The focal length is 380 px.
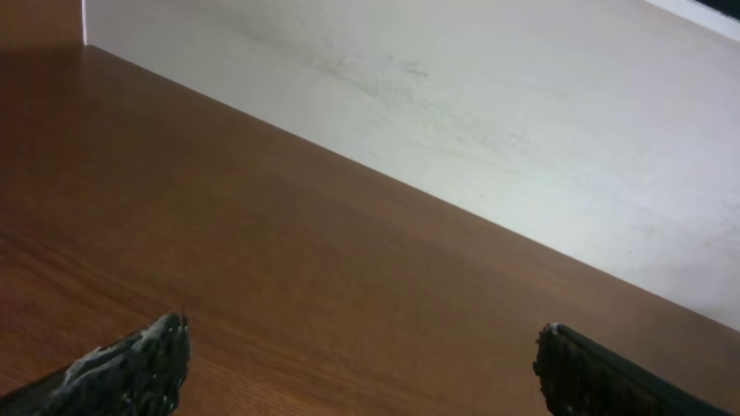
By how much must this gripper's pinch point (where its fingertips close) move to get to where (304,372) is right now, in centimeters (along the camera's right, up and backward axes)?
(-4.8, -8.8, -18.3)

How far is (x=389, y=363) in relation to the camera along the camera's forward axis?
1.033ft

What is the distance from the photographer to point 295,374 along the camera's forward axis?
274mm

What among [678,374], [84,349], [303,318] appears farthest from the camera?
[678,374]

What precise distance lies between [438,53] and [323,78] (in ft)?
0.583

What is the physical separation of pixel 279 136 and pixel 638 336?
23.44 inches

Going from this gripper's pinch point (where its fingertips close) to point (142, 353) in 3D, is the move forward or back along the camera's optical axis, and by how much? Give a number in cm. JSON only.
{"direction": "back", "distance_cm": 2.0}

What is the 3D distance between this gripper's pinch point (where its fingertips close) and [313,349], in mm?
222

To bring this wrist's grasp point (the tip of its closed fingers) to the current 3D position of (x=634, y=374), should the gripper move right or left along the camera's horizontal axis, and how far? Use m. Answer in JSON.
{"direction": "right", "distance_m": 0.049}

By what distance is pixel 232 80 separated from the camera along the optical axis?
1.980 feet

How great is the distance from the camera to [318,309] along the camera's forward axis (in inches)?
13.20

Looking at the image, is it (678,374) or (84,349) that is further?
(678,374)

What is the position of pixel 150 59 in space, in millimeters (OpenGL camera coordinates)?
(-361, 245, -610)

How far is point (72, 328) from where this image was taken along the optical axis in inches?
9.45

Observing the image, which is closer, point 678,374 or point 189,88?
point 678,374

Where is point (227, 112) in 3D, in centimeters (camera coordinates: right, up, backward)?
(-23.2, 15.5, -60.2)

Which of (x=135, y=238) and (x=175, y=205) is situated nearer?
(x=135, y=238)

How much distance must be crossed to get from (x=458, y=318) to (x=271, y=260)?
20.4cm

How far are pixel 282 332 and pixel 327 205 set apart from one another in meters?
0.213

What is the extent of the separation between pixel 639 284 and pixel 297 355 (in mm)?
636

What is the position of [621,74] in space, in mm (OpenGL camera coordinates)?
(346, 186, -513)

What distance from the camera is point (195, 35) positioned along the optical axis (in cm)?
58.2

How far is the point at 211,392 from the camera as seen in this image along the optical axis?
0.790 feet

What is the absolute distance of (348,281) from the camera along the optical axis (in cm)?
38.2

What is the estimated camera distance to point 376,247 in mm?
449

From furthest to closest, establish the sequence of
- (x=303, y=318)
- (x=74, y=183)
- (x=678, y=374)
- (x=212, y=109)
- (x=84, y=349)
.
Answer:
(x=212, y=109), (x=678, y=374), (x=74, y=183), (x=303, y=318), (x=84, y=349)

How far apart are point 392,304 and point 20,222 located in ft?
1.048
